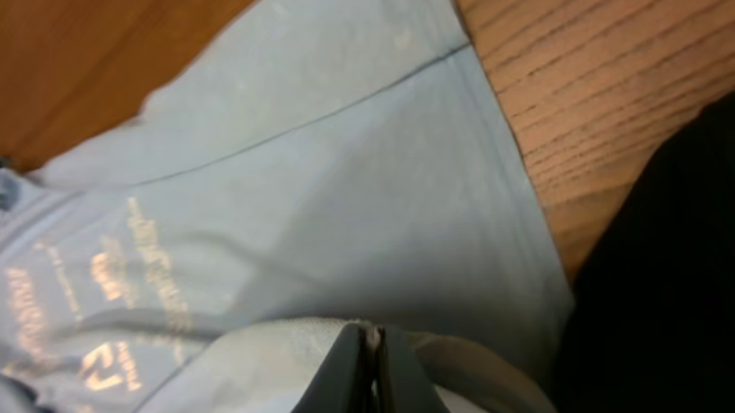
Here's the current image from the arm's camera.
What's the camera's distance to the point at column 392, row 340? (in cm) A rough figure will do. approximately 8 cm
Report the depth difference of the point at column 57, row 110 with respect to the point at column 225, row 103. (in cm) A rough figure will do. approximately 9 cm
How far does the camera sit from the point at column 584, row 402? (in cm) A rough figure will do. approximately 17 cm
